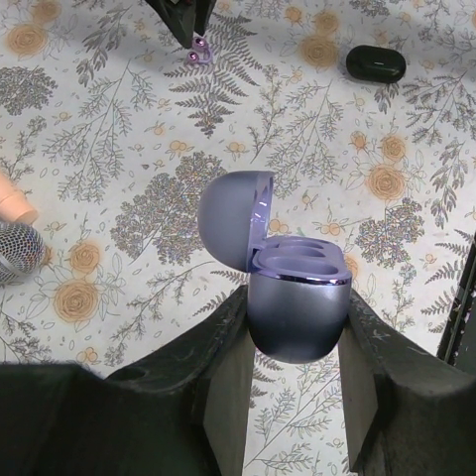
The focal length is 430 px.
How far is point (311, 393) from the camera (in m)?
0.395
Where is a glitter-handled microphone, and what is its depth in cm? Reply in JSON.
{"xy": [4, 257], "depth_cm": 34.9}
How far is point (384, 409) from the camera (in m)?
0.063
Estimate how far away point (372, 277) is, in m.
0.428
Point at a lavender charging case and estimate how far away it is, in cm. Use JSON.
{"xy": [298, 287], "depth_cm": 10.6}
